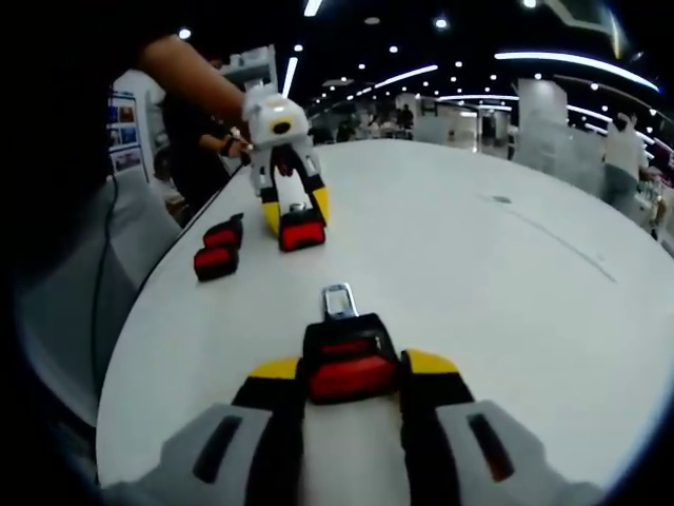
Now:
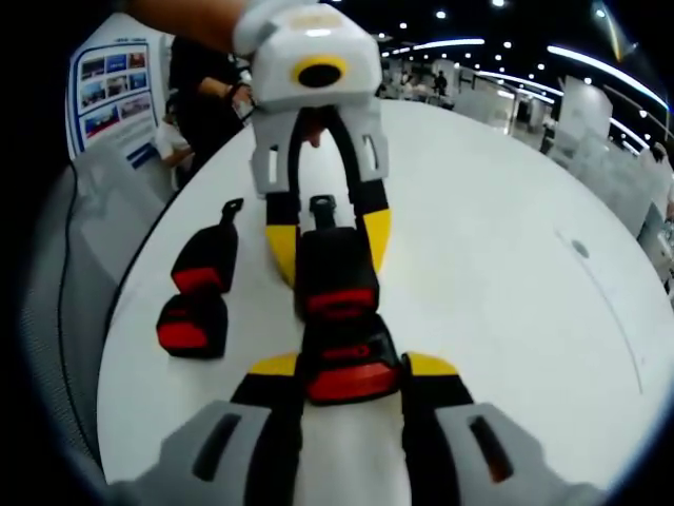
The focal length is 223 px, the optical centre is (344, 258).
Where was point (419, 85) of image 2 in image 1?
[385, 123]
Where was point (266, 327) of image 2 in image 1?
[264, 256]
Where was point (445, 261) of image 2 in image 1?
[374, 217]
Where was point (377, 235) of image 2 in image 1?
[323, 203]
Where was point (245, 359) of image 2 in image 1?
[251, 270]
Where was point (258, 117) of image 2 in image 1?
[254, 152]
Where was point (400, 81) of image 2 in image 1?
[367, 122]
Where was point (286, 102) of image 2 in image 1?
[267, 143]
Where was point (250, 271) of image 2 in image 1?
[253, 239]
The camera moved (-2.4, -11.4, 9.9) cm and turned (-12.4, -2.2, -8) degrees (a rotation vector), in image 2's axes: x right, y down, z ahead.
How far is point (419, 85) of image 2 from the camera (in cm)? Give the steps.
In image 1: (385, 123)
Lens distortion: too large to triangulate
Depth by eye ≈ 371.0 cm
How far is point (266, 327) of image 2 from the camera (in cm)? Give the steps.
In image 1: (264, 256)
Lens distortion: small
Without the rotation = (264, 256) rotated by (12.4, 2.2, 8) degrees = (276, 196)
Parallax in y = 196 - 327 = -131 px
Pixels from centre = 196 - 258 = -62 px
Depth = (focal length · move down - pixels from centre · move ahead) / parallax = (223 · (-11.4) - (-62) · 9.9) / (-131) = (-2542.2 - (-613.8)) / (-131) = -1928.4 / (-131) = 14.7 cm
